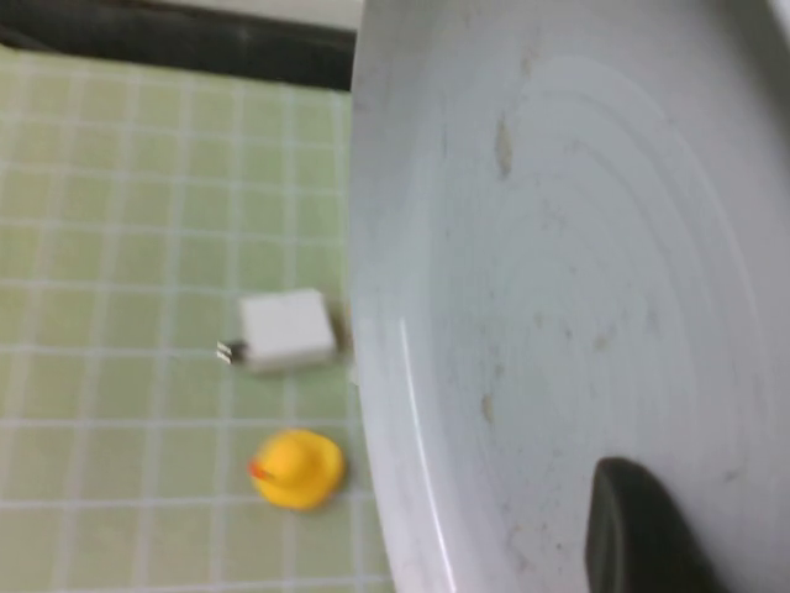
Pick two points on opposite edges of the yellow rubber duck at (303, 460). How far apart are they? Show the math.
Real size ≈ 4.5 cm
Endpoints: (272, 502), (321, 437)
Size in pixels = √((321 − 272)² + (502 − 437)²) = 81 px
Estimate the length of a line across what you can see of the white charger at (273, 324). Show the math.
Real size ≈ 4.8 cm
Endpoints: (269, 293), (280, 369)
Size in pixels = √((280 − 269)² + (369 − 293)²) = 77 px
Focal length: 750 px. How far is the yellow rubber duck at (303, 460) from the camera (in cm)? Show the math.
Distance from the camera = focal length × real size / size in pixels = 750 × 4.5 / 81 = 41.7 cm
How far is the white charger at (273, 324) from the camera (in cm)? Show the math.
Distance from the camera = focal length × real size / size in pixels = 750 × 4.8 / 77 = 46.8 cm
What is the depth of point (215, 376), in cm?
46.5
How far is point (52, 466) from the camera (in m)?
0.421
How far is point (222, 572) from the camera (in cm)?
40.9
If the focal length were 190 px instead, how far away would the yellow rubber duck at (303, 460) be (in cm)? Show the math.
Distance from the camera = focal length × real size / size in pixels = 190 × 4.5 / 81 = 10.6 cm
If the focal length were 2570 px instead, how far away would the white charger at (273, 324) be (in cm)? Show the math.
Distance from the camera = focal length × real size / size in pixels = 2570 × 4.8 / 77 = 160.2 cm
